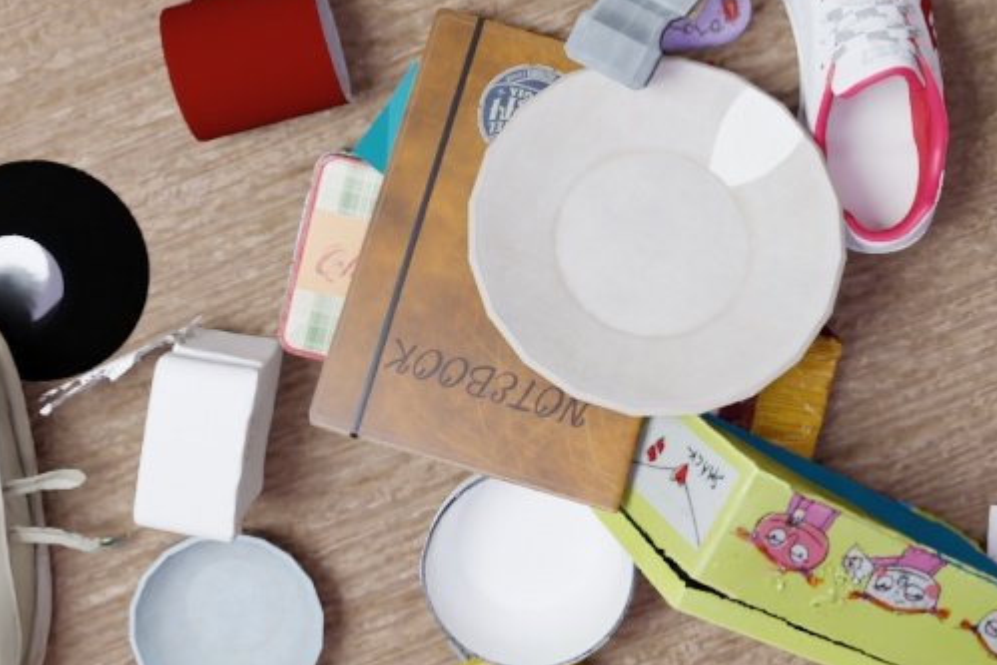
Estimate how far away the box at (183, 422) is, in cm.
97.0
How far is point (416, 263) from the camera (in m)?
0.942
